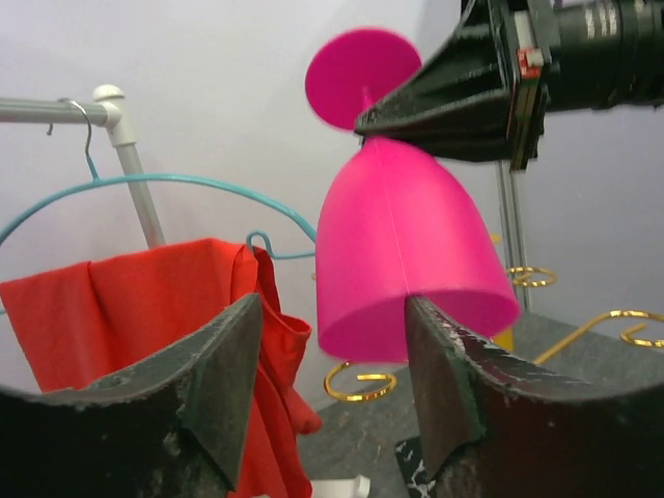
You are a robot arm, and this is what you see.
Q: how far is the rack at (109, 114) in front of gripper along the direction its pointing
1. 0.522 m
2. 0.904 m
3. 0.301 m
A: 3.
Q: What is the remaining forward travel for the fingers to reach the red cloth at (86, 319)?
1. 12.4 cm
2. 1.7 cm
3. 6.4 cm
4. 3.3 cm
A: 1.
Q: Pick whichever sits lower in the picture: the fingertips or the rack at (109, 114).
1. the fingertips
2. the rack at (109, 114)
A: 1.
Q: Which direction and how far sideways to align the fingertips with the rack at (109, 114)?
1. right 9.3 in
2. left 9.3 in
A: 2.
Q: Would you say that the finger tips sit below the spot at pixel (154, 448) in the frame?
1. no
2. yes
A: 1.
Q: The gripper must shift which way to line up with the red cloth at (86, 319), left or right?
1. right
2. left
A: 2.
